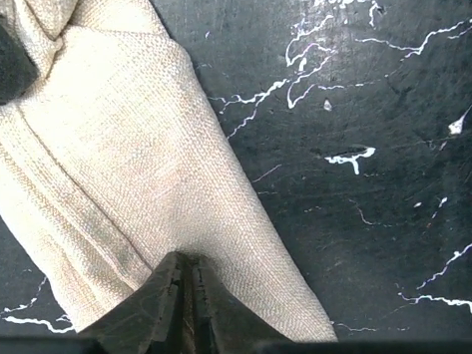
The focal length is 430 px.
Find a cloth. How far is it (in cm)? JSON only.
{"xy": [102, 161], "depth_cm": 13.9}
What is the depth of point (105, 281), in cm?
15.0
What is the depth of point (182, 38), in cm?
13.4
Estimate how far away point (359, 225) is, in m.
0.15
